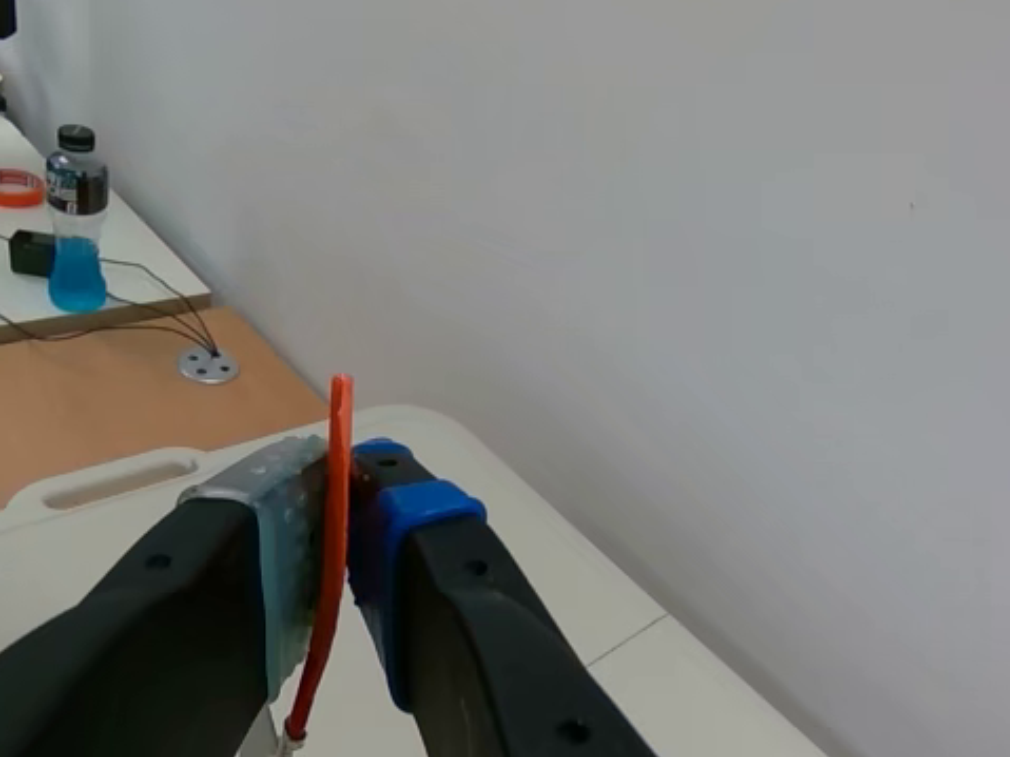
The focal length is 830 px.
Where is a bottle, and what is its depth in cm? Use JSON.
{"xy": [79, 178], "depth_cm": 93.0}
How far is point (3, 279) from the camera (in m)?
1.044
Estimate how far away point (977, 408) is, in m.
0.511
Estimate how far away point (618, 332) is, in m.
0.694
